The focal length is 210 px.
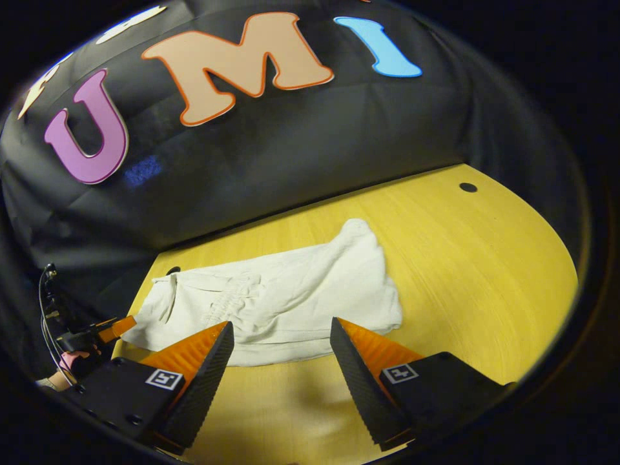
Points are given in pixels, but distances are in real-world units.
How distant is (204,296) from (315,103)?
0.54 m

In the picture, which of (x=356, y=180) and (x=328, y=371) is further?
(x=356, y=180)

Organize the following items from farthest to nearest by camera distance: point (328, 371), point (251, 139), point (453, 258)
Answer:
point (251, 139) > point (453, 258) > point (328, 371)

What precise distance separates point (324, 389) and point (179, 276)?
1.415 ft

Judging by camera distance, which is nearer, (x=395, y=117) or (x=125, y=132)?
(x=125, y=132)

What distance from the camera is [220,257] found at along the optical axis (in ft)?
1.64

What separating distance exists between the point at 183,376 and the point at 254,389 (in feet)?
0.72

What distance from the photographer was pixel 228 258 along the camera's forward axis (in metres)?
0.49

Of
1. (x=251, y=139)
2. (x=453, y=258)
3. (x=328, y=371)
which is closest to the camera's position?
(x=328, y=371)

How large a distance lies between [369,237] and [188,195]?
1.454ft

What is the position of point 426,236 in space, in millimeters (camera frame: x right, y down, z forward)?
(230, 8, 360)

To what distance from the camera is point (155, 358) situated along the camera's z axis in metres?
0.07

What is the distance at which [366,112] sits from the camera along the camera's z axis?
42.1cm

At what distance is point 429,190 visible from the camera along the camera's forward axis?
0.48 metres

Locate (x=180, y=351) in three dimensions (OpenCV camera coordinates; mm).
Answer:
(-73, 80, 84)

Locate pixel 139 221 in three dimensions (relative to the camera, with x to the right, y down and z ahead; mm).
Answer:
(-499, -43, 459)

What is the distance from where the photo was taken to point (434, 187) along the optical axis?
48.5 cm

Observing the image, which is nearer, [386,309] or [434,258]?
[386,309]

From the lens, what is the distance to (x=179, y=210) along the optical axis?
482 millimetres

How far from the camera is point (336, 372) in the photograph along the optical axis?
0.20 meters

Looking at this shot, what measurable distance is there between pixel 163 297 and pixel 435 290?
55.1 cm

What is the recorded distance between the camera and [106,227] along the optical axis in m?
0.42

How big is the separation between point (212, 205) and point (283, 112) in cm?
32.7
